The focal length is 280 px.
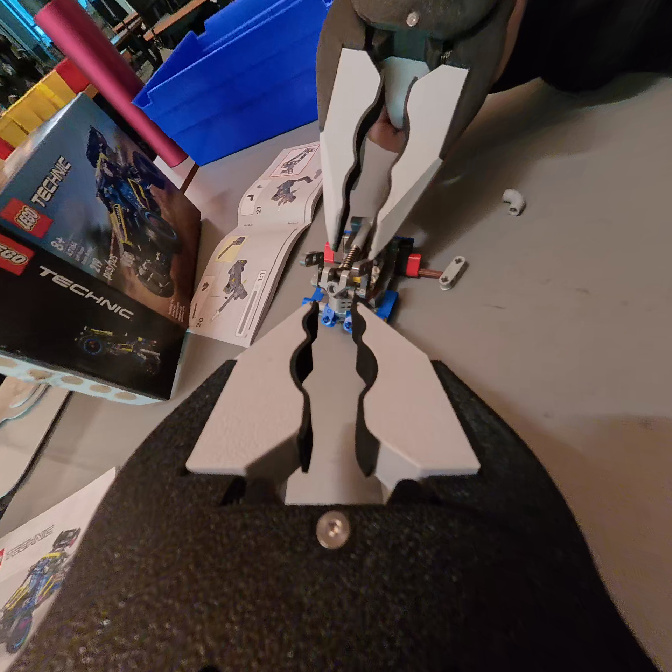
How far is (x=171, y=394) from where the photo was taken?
0.238 metres

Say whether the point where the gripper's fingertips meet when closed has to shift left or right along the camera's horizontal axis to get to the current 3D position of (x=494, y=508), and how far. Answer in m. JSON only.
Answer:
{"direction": "right", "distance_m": 0.032}

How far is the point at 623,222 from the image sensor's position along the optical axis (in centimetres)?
16.0

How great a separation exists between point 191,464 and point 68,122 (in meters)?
0.321

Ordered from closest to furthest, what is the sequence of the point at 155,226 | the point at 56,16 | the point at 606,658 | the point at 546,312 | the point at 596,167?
1. the point at 606,658
2. the point at 546,312
3. the point at 596,167
4. the point at 155,226
5. the point at 56,16

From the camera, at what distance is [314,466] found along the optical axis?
0.548 ft

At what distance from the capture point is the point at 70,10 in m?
0.356

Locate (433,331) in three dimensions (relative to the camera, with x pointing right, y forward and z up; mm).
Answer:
(61, 176, 3)

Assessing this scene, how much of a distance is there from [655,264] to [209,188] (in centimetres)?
46.8

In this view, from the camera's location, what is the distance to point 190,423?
0.242 ft

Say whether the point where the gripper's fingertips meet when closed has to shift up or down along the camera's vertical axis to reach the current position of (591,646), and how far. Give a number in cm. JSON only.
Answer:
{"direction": "down", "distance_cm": 5.7}

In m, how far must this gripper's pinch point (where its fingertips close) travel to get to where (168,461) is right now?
0.105

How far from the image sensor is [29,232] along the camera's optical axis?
17.5cm

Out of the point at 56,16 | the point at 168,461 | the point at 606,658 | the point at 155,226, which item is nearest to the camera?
the point at 606,658

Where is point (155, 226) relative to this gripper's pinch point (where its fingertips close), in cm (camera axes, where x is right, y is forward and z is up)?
(-17.7, 12.4, 9.3)

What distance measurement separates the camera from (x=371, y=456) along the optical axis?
7.2 centimetres

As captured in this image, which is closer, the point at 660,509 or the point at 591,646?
the point at 591,646

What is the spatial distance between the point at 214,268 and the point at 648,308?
32.3 centimetres

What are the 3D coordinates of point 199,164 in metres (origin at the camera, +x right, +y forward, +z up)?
(-0.218, 0.451, 0.274)

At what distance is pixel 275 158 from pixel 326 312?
28.4cm

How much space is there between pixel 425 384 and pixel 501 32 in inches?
6.91

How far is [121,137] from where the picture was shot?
28.0 cm

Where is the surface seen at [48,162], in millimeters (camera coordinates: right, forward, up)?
(-207, 202, 125)

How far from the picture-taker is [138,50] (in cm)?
328.9

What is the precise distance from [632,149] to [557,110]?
2.72 inches

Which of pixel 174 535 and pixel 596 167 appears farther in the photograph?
pixel 596 167

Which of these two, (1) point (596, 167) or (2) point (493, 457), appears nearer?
(2) point (493, 457)
